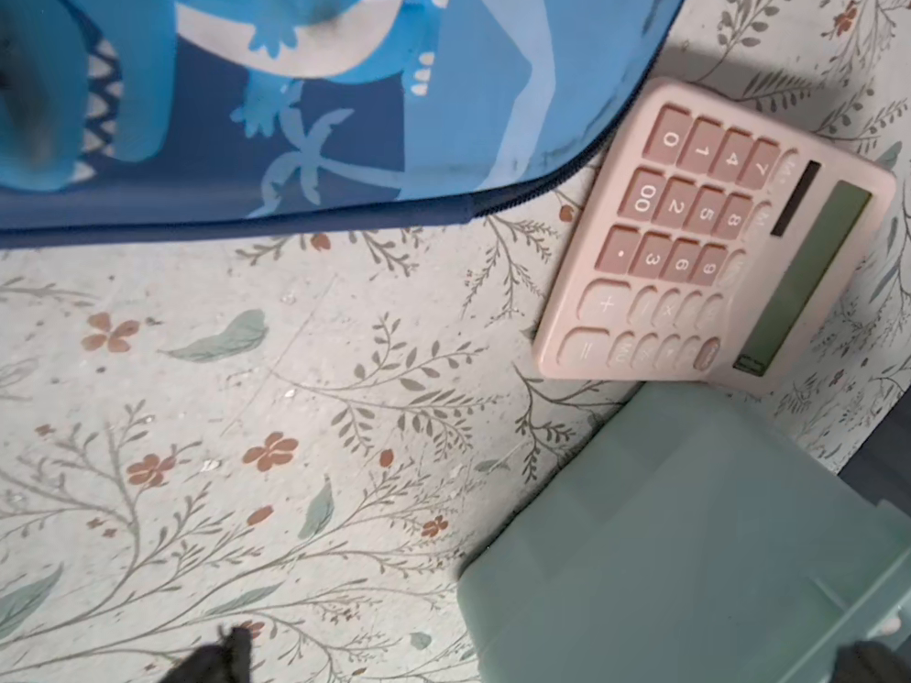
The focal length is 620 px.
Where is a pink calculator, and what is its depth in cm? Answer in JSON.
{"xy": [724, 236], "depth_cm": 25.8}
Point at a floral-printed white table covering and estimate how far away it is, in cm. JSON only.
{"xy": [3, 468], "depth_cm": 16.4}
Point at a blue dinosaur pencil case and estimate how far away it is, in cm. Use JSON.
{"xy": [33, 10], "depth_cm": 9.0}
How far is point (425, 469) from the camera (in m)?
0.266
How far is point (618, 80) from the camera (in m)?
0.167
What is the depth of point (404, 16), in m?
0.122
